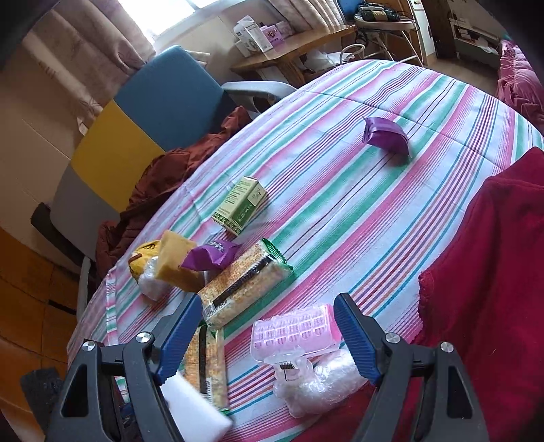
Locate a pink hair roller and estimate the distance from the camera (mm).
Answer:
(296, 333), 135 mm

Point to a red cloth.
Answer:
[493,272]

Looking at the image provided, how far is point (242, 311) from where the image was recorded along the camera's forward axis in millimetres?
211

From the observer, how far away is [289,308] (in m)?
0.187

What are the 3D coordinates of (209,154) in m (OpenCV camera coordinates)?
(-0.142, -0.203, 0.475)

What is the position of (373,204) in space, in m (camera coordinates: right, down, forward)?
(0.108, -0.034, 0.191)

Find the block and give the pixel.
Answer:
[194, 408]

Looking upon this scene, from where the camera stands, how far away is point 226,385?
0.174 metres

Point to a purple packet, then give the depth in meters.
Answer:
(386, 136), 0.188 meters

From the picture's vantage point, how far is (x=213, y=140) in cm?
49.6

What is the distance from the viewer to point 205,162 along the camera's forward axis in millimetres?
422

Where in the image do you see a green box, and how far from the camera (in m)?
[240,206], 0.250 m

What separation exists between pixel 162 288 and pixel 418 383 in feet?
1.074

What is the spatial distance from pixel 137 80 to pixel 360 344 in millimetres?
1066

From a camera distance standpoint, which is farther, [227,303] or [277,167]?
[277,167]

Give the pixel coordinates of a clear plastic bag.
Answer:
(320, 381)

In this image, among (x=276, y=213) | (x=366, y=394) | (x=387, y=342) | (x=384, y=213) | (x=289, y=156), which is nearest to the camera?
(x=387, y=342)

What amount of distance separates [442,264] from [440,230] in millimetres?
50

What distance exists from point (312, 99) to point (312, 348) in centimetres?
41.5

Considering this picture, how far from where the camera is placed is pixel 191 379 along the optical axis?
0.172 m

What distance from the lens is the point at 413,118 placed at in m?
0.205

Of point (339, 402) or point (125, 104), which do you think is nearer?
point (339, 402)

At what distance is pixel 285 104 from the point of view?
0.378 metres
